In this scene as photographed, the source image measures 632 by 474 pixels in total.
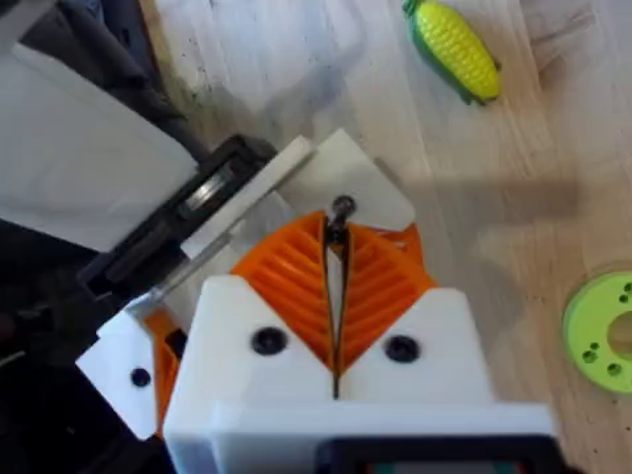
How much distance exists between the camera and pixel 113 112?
17.4cm

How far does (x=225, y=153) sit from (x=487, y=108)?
0.244 metres

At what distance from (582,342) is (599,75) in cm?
20.0

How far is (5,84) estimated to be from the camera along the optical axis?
14.5 centimetres

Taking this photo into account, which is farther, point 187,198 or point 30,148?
point 187,198

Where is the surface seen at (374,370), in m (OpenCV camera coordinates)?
(0.015, 0.035, 0.126)

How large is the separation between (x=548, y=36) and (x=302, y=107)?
196 millimetres

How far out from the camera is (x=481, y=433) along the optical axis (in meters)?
0.104

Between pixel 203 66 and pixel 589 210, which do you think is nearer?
pixel 589 210

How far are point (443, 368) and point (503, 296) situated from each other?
27.9 cm

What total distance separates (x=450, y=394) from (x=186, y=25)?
1.289ft

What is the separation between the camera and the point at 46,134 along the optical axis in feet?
0.536

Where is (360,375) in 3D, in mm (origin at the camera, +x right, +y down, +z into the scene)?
(11, 36, 124)

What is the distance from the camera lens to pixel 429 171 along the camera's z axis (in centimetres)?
38.3

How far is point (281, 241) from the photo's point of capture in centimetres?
18.3

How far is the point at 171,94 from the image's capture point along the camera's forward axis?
0.419 metres

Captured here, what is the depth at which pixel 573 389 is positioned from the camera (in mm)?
378

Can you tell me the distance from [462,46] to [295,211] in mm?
207

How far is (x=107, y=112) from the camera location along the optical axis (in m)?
0.172

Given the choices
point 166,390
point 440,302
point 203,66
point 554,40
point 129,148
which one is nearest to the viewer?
point 440,302

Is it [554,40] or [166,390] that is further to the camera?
[554,40]

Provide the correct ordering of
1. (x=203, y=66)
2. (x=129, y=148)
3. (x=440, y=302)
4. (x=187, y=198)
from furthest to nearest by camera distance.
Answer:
(x=203, y=66)
(x=187, y=198)
(x=129, y=148)
(x=440, y=302)

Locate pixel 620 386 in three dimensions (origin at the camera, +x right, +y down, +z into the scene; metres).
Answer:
(0.224, 0.110, 0.353)
